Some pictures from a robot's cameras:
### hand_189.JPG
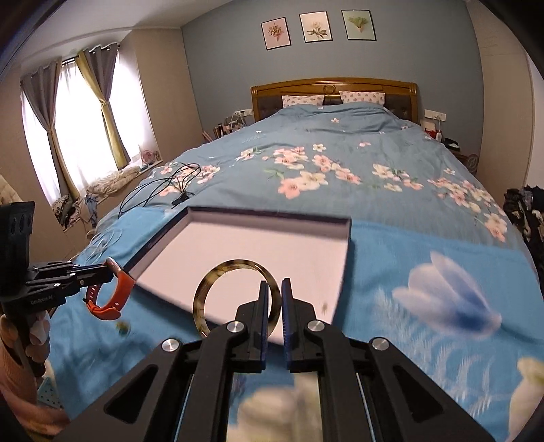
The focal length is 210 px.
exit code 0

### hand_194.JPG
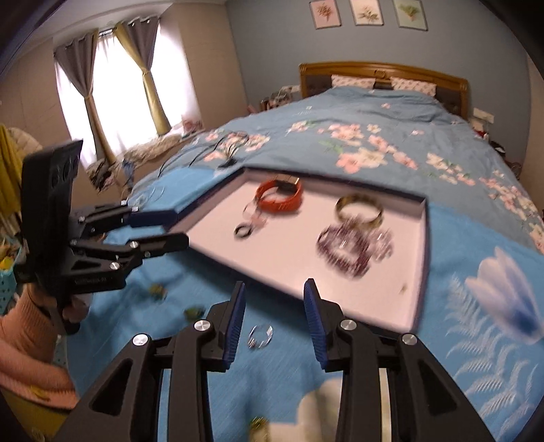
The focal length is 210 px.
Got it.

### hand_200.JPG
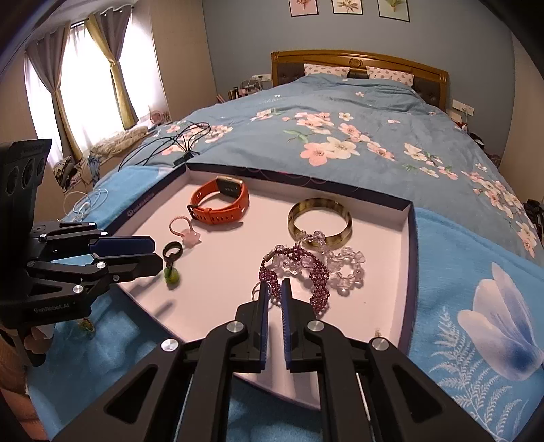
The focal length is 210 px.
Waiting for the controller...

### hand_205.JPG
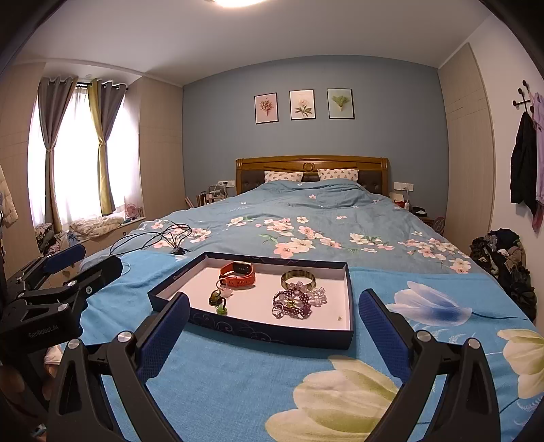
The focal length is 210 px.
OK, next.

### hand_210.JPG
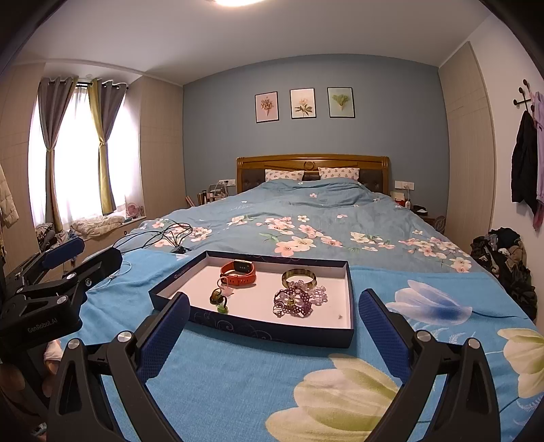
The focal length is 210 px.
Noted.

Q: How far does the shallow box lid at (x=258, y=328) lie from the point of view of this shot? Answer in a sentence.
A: The depth is 230 mm.
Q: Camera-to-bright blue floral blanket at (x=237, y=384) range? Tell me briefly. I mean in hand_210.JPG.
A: About 171 mm.
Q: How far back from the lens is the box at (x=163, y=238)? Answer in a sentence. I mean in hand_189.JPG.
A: It's about 330 mm away.
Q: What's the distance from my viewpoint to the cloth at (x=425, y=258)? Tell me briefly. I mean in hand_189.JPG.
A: 223 mm or so.
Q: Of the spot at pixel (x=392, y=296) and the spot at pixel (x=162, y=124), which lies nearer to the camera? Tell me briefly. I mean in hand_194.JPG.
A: Closer: the spot at pixel (x=392, y=296)
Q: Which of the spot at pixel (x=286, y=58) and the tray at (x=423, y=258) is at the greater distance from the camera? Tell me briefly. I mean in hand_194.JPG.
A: The spot at pixel (x=286, y=58), I'd say.
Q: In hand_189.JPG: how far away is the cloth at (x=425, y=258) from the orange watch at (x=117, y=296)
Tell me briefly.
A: Roughly 351 mm.
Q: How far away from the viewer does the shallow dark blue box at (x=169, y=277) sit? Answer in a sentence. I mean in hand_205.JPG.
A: Its depth is about 329 mm.
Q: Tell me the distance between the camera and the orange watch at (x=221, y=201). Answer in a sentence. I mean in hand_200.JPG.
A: It's about 242 mm away.
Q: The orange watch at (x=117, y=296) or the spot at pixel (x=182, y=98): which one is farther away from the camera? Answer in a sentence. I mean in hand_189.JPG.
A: It's the spot at pixel (x=182, y=98).
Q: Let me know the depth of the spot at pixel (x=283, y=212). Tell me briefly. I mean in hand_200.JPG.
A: Somewhere near 216 mm.
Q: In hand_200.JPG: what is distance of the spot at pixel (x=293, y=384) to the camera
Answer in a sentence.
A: It's roughly 105 mm from the lens.
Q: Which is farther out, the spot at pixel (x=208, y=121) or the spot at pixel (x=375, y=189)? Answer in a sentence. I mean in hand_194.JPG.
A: The farther one is the spot at pixel (x=208, y=121).
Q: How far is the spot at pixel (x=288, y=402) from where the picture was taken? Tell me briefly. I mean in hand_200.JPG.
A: Approximately 97 mm.
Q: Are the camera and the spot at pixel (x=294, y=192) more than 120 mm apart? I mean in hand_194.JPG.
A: Yes
